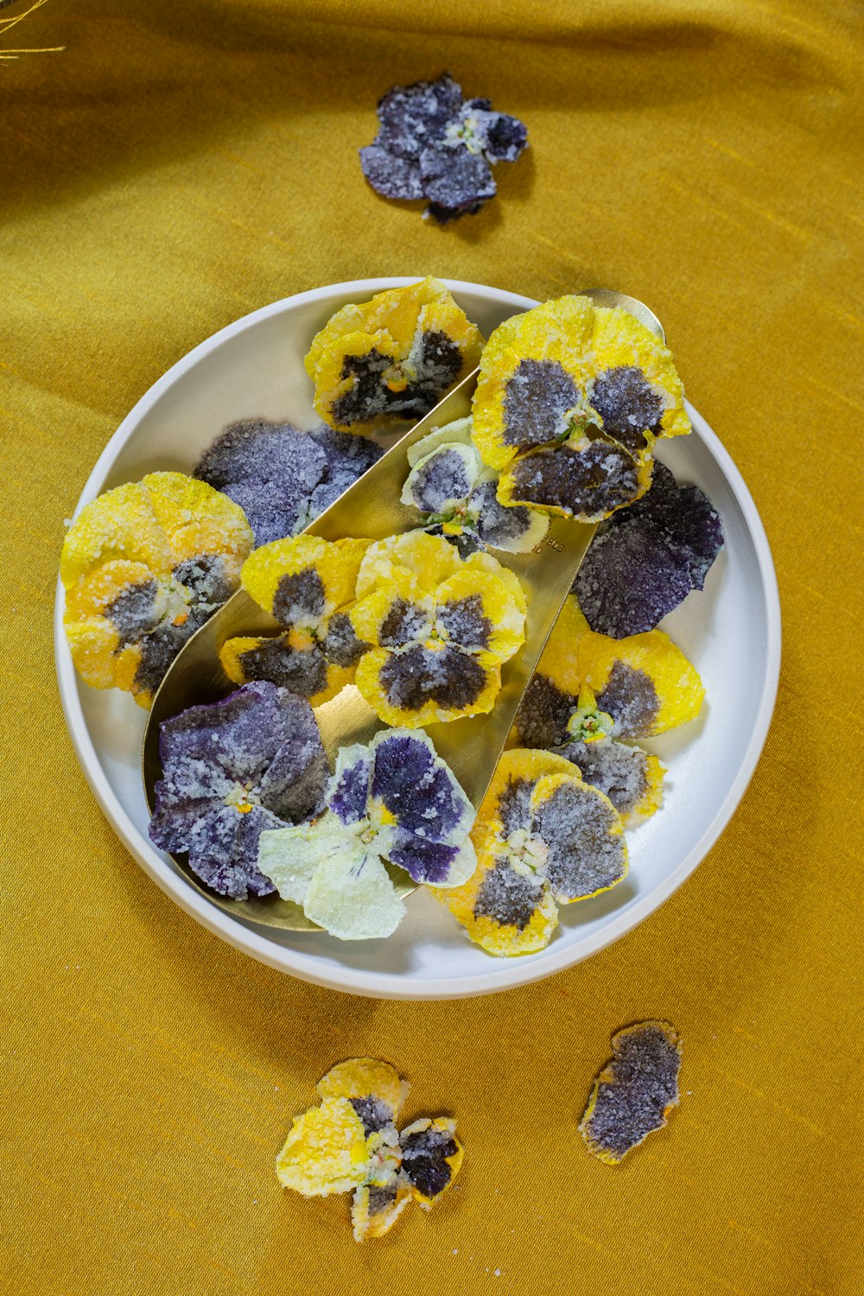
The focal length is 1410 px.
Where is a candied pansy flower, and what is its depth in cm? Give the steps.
Position in the image: (148, 577)
Endpoints: (88, 683), (200, 484)
Size in the image = sqrt((200 - 88)^2 + (683 - 484)^2) = 228 px
Actual size: about 4.8 cm
Depth = focal length * actual size / size in the image = 1410 * 4.8 / 228 = 29.7 cm
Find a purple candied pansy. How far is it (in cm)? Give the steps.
Position in the image: (373, 834)
Endpoints: (303, 906), (446, 766)
Size in the image = sqrt((446 - 303)^2 + (906 - 766)^2) = 200 px
Actual size: about 4.1 cm
Depth = focal length * actual size / size in the image = 1410 * 4.1 / 200 = 28.9 cm
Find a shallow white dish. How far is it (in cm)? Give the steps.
Position in the image: (428, 925)
Endpoints: (111, 443), (702, 853)
Size in the image = sqrt((702 - 111)^2 + (853 - 443)^2) = 719 px
Actual size: about 15.7 cm
Depth = focal length * actual size / size in the image = 1410 * 15.7 / 719 = 30.8 cm
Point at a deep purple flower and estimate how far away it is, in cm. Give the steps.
Position in the image: (238, 782)
Endpoints: (196, 873), (282, 689)
Size in the image = sqrt((282 - 196)^2 + (873 - 689)^2) = 203 px
Actual size: about 4.2 cm
Depth = focal length * actual size / size in the image = 1410 * 4.2 / 203 = 29.2 cm
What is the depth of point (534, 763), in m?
0.307
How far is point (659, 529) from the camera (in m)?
0.310
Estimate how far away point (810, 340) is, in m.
0.336
